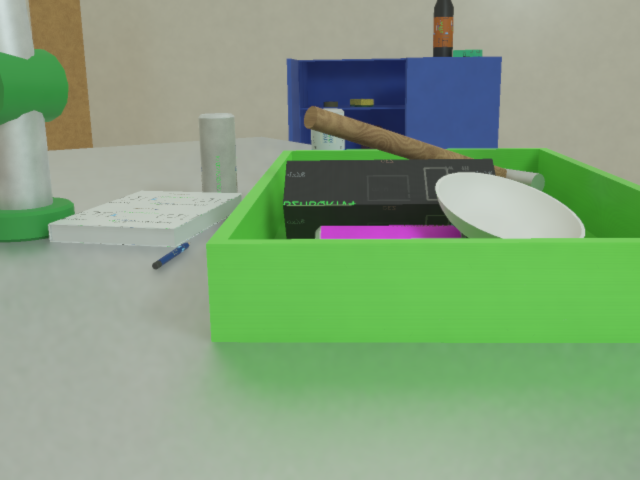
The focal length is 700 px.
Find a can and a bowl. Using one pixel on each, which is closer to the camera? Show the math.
Can: pixel (218, 152), depth ≈ 102.1 cm
Bowl: pixel (503, 208), depth ≈ 67.1 cm
Depths: 67.1 < 102.1
Closer to the camera: bowl
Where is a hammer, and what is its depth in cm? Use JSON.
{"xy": [397, 143], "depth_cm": 81.3}
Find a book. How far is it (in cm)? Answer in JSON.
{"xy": [146, 219], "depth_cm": 84.8}
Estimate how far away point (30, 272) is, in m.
0.71
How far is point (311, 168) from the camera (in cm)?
74.5
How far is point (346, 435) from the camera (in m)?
0.38
